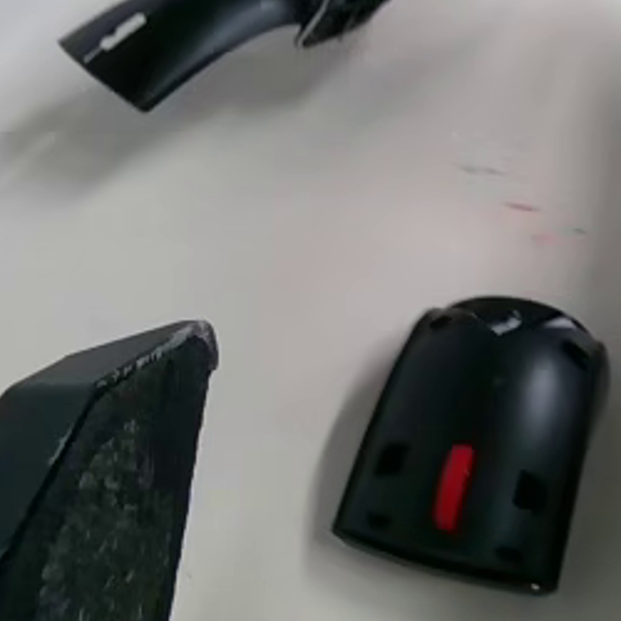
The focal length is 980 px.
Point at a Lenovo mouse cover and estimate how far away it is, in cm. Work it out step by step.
Location: (470, 455)
Opposite edges: (376, 408), (583, 460)
Span in the image = √((583 - 376)² + (460 - 408)²) = 213 px
Physical span ≈ 5.7 cm
Distance from the camera = focal length × physical span / span in the image = 980 × 5.7 / 213 = 26.2 cm
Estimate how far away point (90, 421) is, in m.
0.07
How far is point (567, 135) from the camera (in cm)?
42.1
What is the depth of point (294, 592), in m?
0.24
